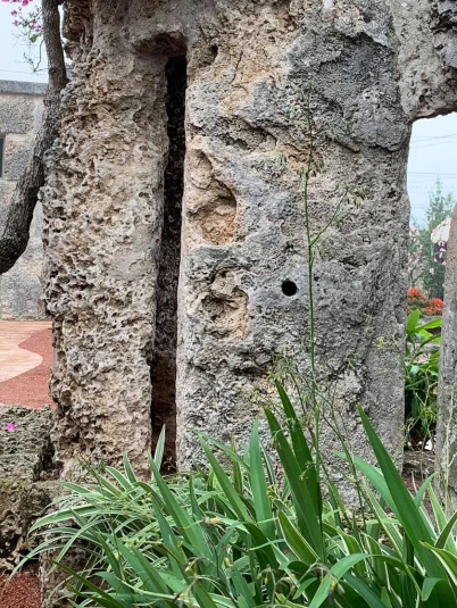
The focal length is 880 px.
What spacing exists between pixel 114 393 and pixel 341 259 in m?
1.12

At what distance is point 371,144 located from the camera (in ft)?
10.0

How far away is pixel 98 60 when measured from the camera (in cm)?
351

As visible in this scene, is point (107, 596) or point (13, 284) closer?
point (107, 596)

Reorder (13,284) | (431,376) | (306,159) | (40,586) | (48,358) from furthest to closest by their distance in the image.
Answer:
(13,284)
(48,358)
(431,376)
(40,586)
(306,159)

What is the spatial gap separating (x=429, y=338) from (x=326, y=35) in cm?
352

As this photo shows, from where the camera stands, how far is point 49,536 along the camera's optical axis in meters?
3.68

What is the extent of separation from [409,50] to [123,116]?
1.20 meters

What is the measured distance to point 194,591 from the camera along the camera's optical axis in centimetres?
185

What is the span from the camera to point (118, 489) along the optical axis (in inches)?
123

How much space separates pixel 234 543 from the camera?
2332mm

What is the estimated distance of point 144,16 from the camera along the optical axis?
336 centimetres

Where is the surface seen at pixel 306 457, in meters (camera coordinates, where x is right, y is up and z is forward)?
(0.18, -0.35, 2.04)

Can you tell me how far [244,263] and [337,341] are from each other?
42cm

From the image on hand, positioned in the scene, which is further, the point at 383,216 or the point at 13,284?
the point at 13,284

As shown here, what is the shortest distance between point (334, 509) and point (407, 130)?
1.42 m

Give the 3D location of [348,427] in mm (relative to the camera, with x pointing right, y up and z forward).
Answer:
(418, -427, 3104)

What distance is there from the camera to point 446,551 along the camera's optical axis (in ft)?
5.89

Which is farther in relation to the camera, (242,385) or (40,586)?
(40,586)

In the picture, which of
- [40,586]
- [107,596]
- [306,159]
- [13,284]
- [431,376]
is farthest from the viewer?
[13,284]

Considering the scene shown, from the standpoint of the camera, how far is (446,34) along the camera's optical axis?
2873mm

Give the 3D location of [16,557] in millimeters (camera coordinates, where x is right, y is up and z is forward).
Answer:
(-929, -1103, 4019)

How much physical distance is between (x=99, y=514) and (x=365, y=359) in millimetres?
1039
